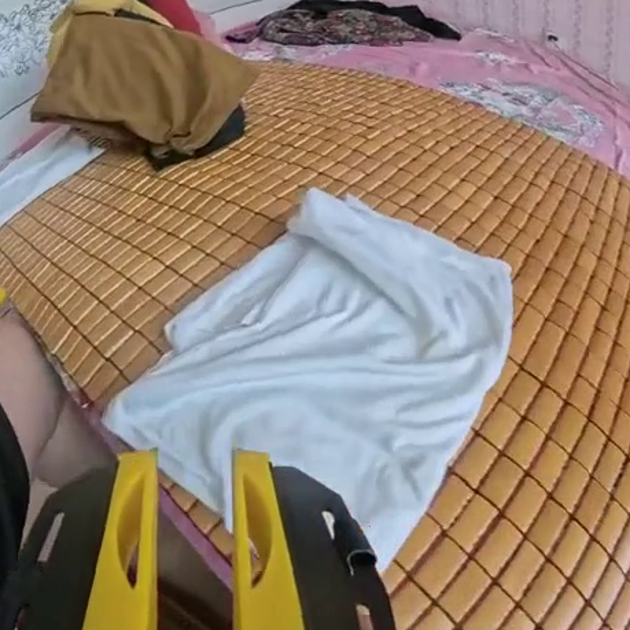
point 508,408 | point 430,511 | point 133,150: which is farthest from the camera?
point 133,150

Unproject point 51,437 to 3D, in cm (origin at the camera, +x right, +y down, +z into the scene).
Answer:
(-31.4, 13.2, 37.2)

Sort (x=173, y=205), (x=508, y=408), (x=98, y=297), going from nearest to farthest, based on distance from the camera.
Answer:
(x=508, y=408) → (x=98, y=297) → (x=173, y=205)

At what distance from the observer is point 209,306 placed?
0.346 metres

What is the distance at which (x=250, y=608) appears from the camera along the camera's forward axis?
5.5 centimetres

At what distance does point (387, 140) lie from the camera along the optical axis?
56.4 centimetres

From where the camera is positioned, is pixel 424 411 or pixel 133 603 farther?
pixel 424 411

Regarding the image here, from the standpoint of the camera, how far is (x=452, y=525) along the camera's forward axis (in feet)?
0.770

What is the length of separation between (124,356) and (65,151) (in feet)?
1.829

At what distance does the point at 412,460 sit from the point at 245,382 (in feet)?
0.455

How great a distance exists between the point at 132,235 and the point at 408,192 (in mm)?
333

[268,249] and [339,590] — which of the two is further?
[268,249]

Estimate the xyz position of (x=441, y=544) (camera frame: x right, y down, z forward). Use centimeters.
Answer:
(9.3, 14.1, 22.6)

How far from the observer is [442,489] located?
0.251 metres

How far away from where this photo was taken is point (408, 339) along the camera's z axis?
0.324m

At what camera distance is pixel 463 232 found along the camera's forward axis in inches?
17.12

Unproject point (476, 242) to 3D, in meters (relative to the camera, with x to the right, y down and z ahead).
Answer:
(0.175, -0.085, 0.422)

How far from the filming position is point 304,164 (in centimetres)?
52.3

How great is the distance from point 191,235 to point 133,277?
83 millimetres

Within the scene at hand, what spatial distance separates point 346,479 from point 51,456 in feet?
1.234

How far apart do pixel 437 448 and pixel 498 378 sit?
92 millimetres

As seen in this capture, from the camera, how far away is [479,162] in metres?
0.538
